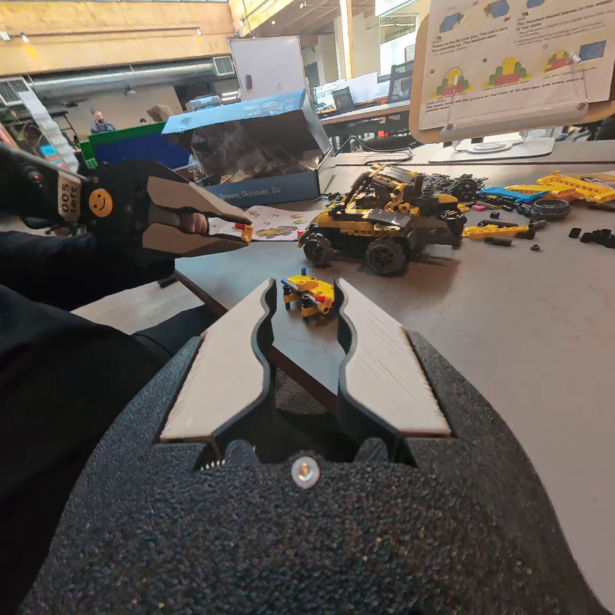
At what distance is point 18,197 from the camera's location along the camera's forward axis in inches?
7.19

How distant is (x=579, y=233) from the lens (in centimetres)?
26.2

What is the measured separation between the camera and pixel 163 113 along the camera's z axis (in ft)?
4.821

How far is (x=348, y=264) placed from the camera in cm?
30.9

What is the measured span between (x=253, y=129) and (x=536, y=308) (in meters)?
0.591

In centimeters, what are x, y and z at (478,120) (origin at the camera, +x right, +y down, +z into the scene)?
(31.6, -34.7, 47.8)

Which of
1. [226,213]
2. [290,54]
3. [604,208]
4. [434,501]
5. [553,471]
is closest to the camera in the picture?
[434,501]

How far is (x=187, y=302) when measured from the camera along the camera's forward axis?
1.664m

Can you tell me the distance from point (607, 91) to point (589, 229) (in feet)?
1.144

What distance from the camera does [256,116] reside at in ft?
1.550

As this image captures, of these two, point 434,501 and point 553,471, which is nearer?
point 434,501

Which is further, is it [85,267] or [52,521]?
[85,267]

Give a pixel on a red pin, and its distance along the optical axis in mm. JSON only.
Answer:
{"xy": [240, 226], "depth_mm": 238}

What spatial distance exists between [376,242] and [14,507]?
315 millimetres

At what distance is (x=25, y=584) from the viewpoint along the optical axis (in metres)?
0.143

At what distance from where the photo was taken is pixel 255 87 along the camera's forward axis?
9.091 feet

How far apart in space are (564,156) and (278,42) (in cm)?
352.2

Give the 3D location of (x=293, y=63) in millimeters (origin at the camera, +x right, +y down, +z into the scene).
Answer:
(-155, -2769, 2929)
